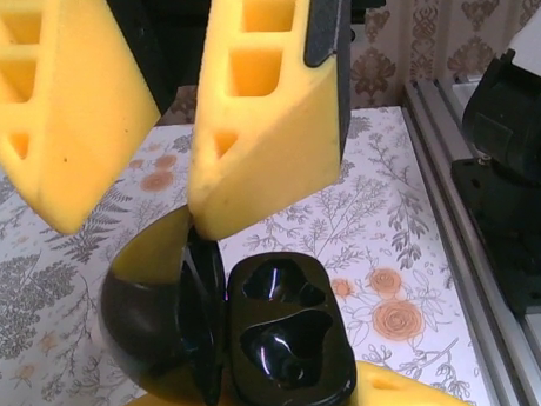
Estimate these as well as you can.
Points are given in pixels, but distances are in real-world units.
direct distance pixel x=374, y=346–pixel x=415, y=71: 0.450 m
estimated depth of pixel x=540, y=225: 0.380 m
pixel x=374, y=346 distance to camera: 0.343 m
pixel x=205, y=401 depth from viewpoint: 0.068 m
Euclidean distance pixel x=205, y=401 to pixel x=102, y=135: 0.072 m
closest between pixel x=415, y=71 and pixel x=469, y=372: pixel x=469, y=372
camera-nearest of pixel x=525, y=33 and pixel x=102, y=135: pixel x=102, y=135
